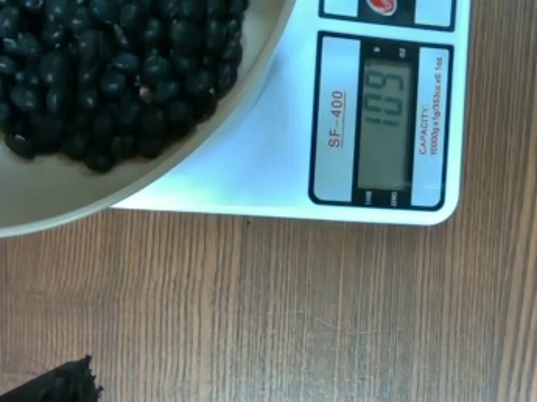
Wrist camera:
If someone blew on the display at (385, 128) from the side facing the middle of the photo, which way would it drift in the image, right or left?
right
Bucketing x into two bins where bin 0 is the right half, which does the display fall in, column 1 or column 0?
column 0
